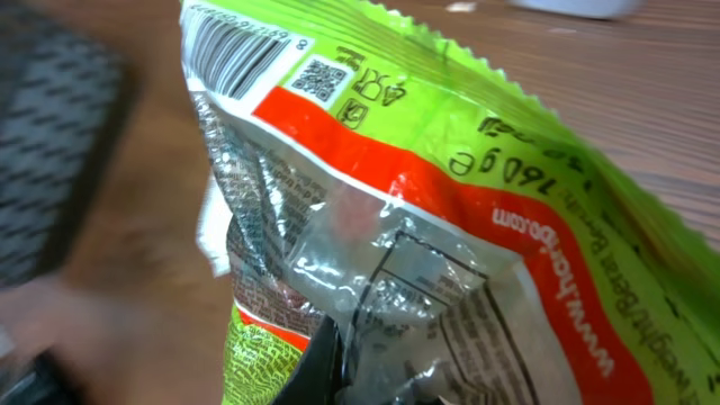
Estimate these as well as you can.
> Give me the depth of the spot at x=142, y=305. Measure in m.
Approximately 0.444 metres.
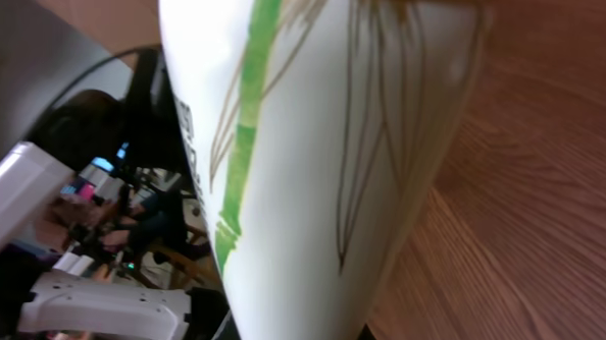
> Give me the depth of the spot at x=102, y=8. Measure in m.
Approximately 0.752 metres.
